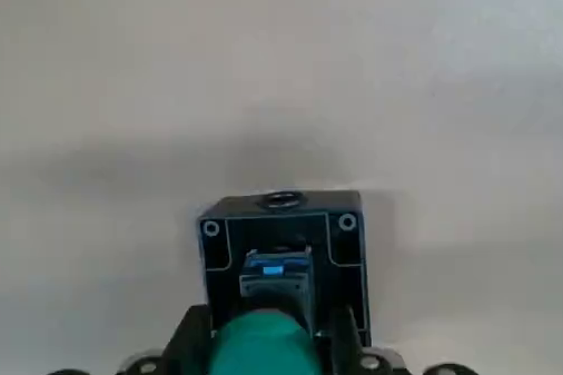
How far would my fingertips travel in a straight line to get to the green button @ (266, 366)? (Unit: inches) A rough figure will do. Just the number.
1
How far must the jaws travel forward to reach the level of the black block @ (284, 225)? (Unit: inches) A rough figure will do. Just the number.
1
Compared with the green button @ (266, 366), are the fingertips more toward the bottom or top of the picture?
top
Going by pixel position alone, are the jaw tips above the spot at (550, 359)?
yep
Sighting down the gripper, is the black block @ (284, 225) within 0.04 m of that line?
yep
